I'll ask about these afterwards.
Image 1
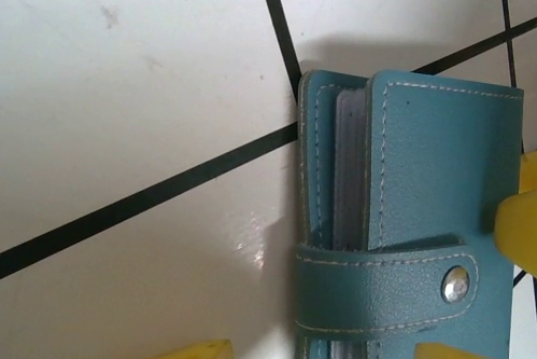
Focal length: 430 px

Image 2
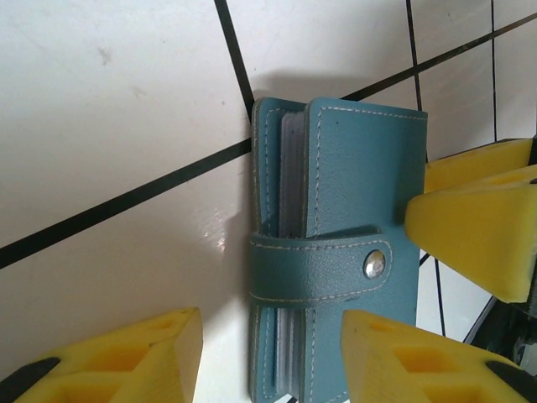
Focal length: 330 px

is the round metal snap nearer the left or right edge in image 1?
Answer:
Right
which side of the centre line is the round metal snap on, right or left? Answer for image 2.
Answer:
Right
